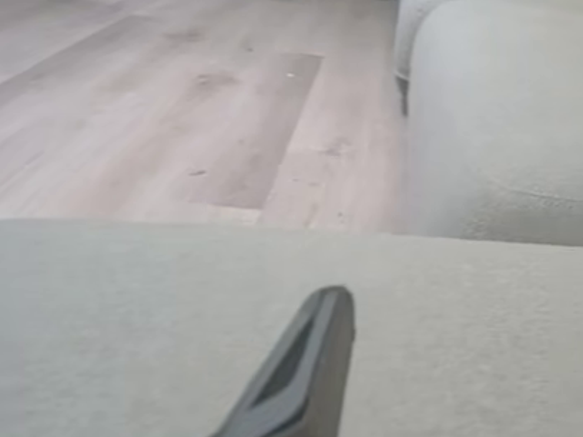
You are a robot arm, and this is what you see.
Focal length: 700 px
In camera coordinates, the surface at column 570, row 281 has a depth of 0.405 metres.
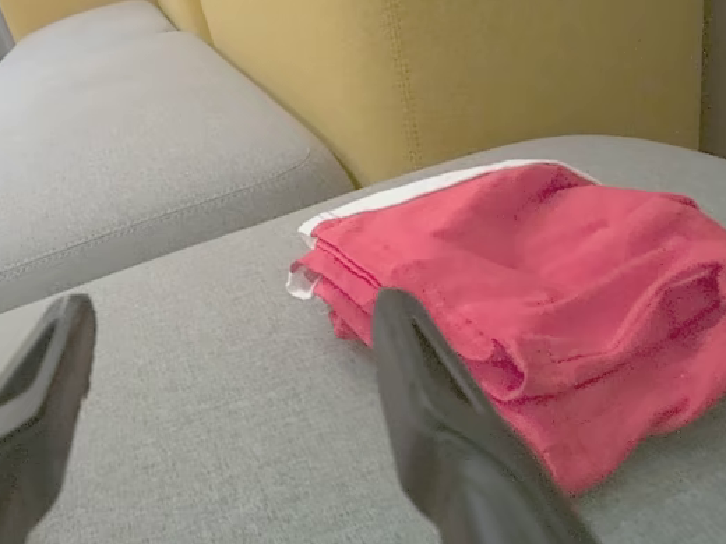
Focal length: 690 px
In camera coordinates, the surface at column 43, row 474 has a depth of 0.078 metres.
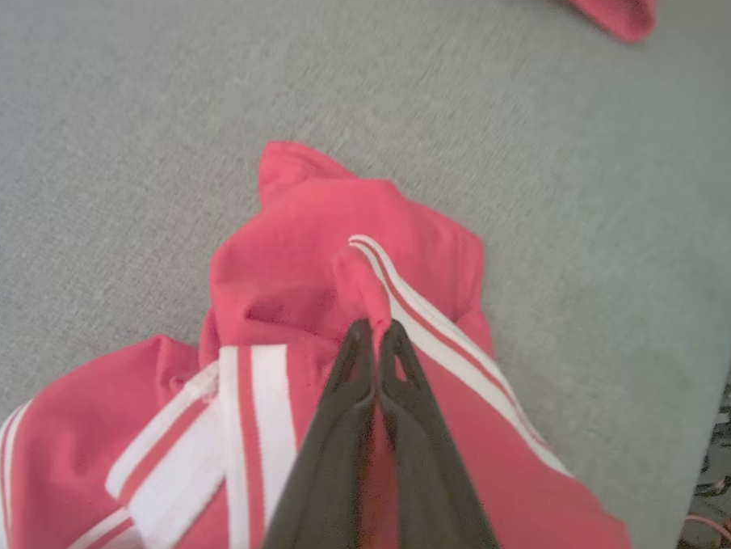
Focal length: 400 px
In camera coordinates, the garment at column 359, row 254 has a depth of 0.124 metres.
